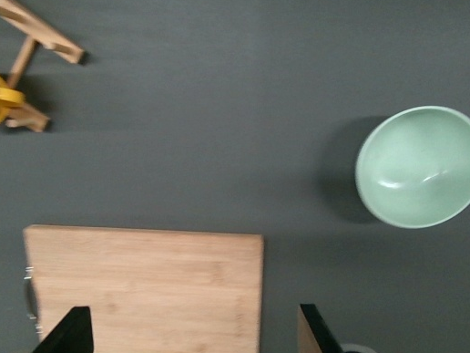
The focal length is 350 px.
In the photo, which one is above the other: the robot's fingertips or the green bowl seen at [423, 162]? the green bowl seen at [423, 162]
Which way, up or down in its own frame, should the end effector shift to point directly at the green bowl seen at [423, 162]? up
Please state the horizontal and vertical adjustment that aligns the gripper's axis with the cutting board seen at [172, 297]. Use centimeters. left 5.5 and down 11.1
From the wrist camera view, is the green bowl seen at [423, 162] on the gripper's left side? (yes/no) no
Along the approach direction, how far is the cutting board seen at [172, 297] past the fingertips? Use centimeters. 32.2
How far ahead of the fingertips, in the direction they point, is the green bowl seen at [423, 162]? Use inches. 10.3
